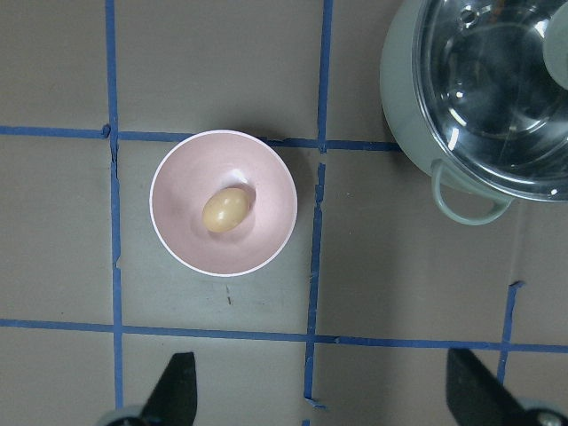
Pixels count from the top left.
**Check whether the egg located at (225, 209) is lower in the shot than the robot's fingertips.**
nope

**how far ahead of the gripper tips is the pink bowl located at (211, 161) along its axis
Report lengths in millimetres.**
310 millimetres

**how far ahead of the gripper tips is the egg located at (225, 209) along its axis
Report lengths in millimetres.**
290 millimetres

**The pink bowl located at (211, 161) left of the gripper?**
yep

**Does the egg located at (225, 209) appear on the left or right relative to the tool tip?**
left

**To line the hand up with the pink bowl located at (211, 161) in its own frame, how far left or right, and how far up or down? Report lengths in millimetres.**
96 millimetres to the left / 84 millimetres up

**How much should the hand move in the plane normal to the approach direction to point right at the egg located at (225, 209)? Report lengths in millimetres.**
78 millimetres to the left / 33 millimetres up

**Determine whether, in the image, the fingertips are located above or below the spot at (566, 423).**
above

